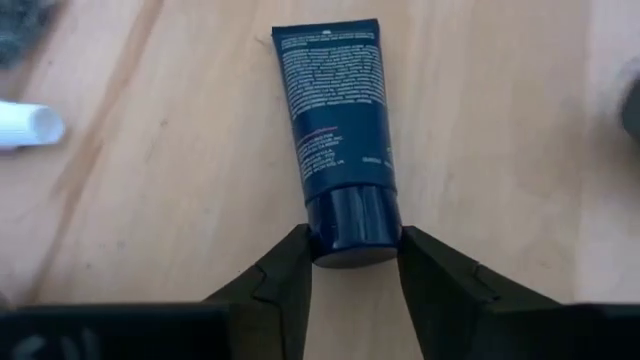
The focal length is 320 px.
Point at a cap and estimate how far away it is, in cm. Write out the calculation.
Position in the image: (354, 215)
Edge pixels: (311, 231), (400, 221)
Size in pixels = sqrt((400 - 311)**2 + (231 - 221)**2) = 90 px
Real size ~ 2.6 cm
Distance = focal length * real size / size in pixels = 320 * 2.6 / 90 = 9.2 cm
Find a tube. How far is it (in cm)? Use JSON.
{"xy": [330, 56], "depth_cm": 11.5}
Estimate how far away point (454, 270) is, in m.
0.07
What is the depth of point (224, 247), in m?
0.12
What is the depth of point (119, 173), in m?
0.13
